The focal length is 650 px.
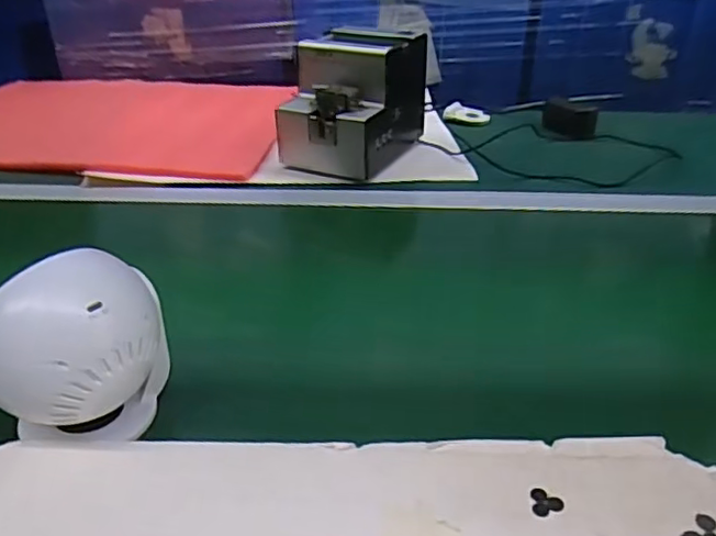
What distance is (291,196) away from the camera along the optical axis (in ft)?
2.706

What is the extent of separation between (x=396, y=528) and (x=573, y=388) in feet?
2.950

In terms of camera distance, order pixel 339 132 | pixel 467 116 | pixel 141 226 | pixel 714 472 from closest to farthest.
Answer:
pixel 714 472 → pixel 339 132 → pixel 467 116 → pixel 141 226

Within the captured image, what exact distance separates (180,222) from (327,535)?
938 mm

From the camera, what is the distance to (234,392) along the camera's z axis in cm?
121.8

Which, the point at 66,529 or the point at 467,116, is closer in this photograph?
the point at 66,529

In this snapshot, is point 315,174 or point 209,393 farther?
point 209,393

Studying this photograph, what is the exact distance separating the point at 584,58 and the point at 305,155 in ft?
1.989

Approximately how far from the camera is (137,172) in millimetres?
837

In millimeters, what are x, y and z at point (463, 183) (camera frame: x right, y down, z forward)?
(132, -104, 812)

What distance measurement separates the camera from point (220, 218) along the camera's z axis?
122.2 cm

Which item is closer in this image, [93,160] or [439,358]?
[93,160]

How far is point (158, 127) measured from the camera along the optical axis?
2.885 feet

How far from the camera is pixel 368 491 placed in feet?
1.246

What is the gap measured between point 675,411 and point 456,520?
831mm

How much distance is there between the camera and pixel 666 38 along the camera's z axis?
1098 mm

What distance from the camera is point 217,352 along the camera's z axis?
1222 mm

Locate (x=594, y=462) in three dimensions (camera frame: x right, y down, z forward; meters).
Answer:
(0.144, 0.118, 0.396)

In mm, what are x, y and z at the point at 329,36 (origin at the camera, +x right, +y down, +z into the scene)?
(-36, -300, 849)

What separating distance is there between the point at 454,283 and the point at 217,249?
45.4 centimetres

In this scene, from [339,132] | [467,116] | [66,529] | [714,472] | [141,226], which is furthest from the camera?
[141,226]

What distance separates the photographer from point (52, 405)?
0.371 metres

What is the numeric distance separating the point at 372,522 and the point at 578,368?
3.003ft
